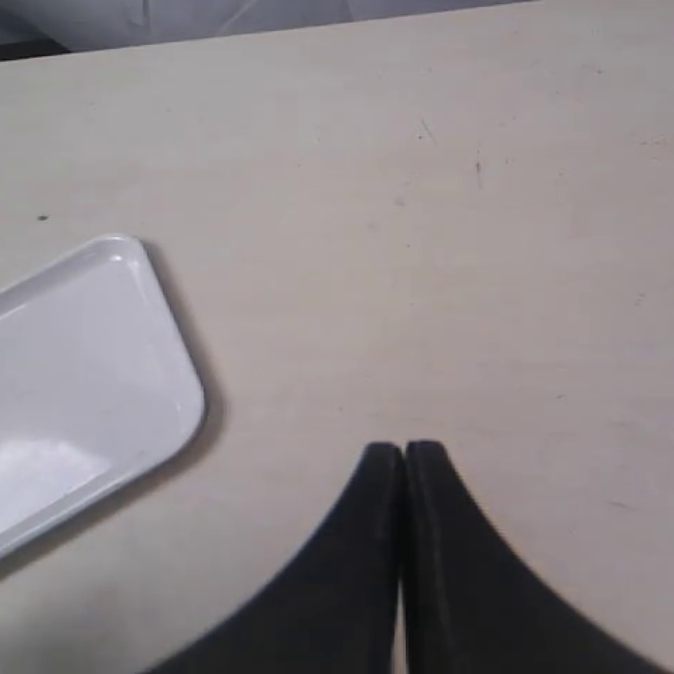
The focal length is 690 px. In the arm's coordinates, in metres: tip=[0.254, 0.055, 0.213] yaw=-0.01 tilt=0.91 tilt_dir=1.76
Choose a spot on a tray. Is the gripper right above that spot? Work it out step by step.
Tray: pixel (61, 393)
Where the gripper would land: (522, 631)
Error right in the picture ≈ -0.284 m
Error up in the picture ≈ 0.144 m
Picture right, in the arm's axes = (cos(yaw), sin(yaw)) = (cos(-0.01), sin(-0.01)) = (1.000, -0.010)
Picture up, in the arm's axes = (-sin(yaw), cos(yaw)) = (0.010, 1.000)
Move = error right × picture right + error up × picture up = -0.284 × (1.000, -0.010) + 0.144 × (0.010, 1.000) = (-0.283, 0.147) m
New position = tip + move = (0.254, 0.055) + (-0.283, 0.147) = (-0.029, 0.202) m
Distance to move = √((-0.283)² + 0.147²) = 0.319 m
Lined up (within 0.02 m)? 0.319 ≥ 0.02, so no
